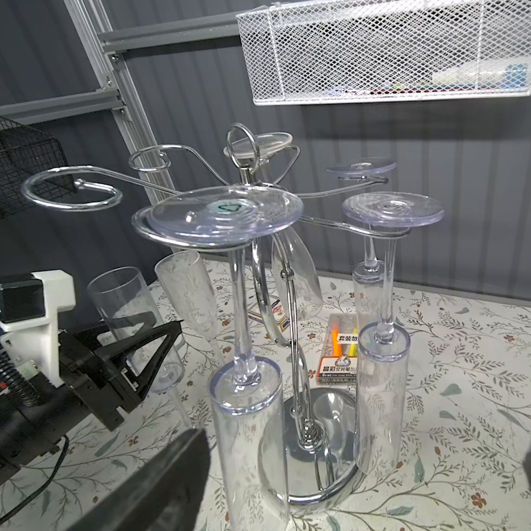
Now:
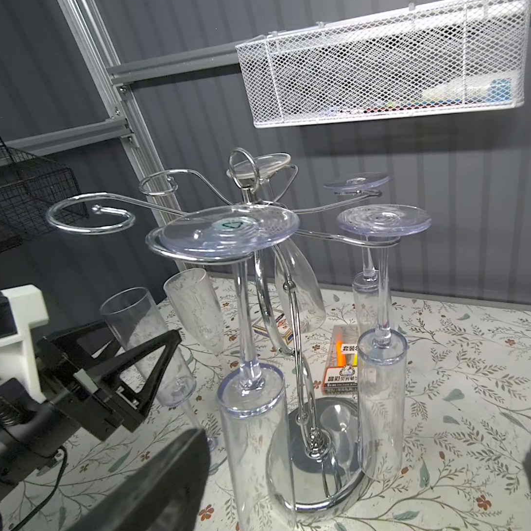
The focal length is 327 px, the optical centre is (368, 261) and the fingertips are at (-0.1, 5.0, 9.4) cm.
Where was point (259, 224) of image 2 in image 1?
[258, 207]
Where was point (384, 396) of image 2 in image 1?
[380, 389]
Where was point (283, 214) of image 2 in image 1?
[284, 198]
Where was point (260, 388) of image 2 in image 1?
[256, 384]
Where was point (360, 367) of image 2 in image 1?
[358, 359]
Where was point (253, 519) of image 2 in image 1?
[243, 509]
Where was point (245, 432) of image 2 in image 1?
[237, 421]
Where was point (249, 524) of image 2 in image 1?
[239, 514]
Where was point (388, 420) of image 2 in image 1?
[384, 413]
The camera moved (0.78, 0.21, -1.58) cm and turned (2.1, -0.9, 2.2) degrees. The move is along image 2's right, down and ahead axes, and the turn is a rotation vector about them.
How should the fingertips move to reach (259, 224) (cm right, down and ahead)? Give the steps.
In image 1: (258, 207)
Lens distortion: small
Without the rotation = (258, 207) rotated by (-2.1, 0.9, -2.2) degrees = (262, 224)
Shift in x = 262 - 259 = 3 px, too small to triangulate
Depth by eye ≈ 18.7 cm
Right of the camera = (x - centre x) * depth / focal length = (259 - 368) * 18.7 / 327 = -6.2 cm
Down from the camera = (y - centre y) * depth / focal length = (224 - 261) * 18.7 / 327 = -2.1 cm
Offset = (right, down, depth) - fingertips = (-6.2, -2.1, 18.7) - (-0.1, 5.0, 9.4) = (-6.1, -7.1, 9.3) cm
Would the fingertips close on that exact spot? no
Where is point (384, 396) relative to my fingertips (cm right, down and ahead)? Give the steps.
In image 1: (380, 389)
Lens distortion: small
Without the rotation = (380, 389) rotated by (-2.1, 0.9, -2.2) degrees = (391, 402)
Shift in x = 391 - 384 = 7 px, too small to triangulate
Depth by eye ≈ 28.7 cm
Right of the camera ≈ 1.4 cm
Down from the camera ≈ 11.1 cm
Offset = (right, down, depth) - fingertips = (1.4, 11.1, 28.7) - (-0.1, 5.0, 9.4) = (1.5, 6.1, 19.3) cm
Would the fingertips close on that exact spot? no
